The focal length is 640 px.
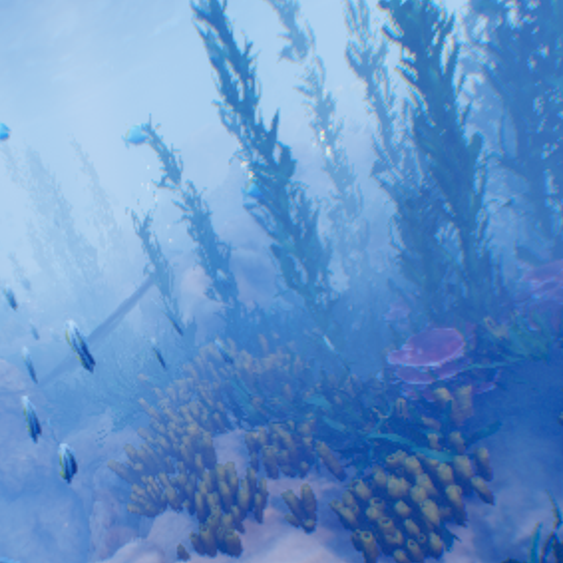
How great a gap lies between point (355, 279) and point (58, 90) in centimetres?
4320

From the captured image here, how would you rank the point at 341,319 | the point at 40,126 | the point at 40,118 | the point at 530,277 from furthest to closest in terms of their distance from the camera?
the point at 40,126
the point at 40,118
the point at 341,319
the point at 530,277

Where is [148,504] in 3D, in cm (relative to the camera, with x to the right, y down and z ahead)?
(-192, 325, 875)

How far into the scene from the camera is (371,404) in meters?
9.11

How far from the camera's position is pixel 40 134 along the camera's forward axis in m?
76.3

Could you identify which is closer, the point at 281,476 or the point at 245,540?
the point at 245,540

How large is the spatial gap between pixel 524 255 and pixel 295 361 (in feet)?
12.7

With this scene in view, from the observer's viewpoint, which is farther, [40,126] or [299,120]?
[40,126]

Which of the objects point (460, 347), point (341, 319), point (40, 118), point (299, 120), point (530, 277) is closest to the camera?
point (460, 347)

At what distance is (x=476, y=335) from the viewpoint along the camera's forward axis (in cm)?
960

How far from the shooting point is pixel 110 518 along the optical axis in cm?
1027

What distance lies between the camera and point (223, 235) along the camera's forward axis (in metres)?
23.4

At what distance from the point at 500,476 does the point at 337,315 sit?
6.09m

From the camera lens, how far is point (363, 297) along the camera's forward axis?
1510cm

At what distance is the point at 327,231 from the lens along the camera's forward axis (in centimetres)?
2378

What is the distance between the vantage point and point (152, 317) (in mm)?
20694

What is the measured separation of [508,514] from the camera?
7.62 metres

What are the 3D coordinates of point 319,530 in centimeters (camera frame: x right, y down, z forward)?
(49, 320, 803)

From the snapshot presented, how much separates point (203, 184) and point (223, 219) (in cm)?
952

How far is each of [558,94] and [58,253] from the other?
83.4 ft

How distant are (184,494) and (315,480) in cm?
190

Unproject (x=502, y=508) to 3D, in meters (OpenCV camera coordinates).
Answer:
(2.49, 2.66, 7.69)
